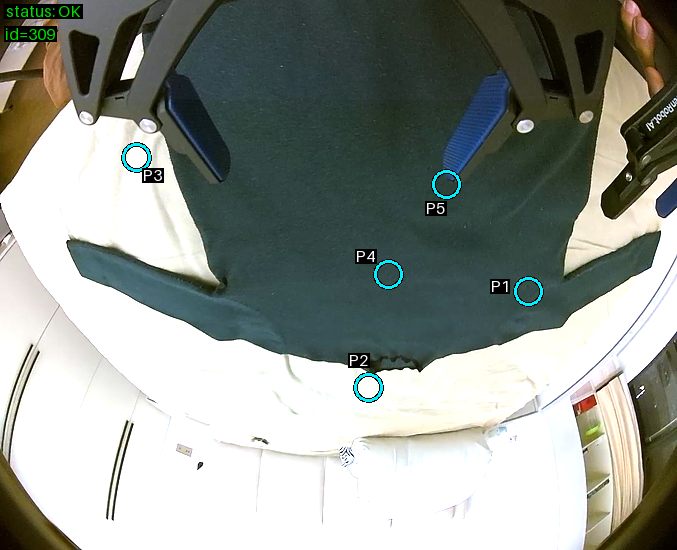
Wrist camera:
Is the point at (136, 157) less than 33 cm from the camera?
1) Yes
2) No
1) Yes
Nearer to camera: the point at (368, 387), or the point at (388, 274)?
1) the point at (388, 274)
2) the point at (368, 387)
1) the point at (388, 274)
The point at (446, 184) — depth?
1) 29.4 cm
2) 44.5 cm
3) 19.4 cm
3) 19.4 cm
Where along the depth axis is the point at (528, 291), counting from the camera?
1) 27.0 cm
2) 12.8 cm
1) 27.0 cm
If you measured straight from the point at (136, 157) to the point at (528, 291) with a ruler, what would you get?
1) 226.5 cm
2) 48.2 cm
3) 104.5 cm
2) 48.2 cm
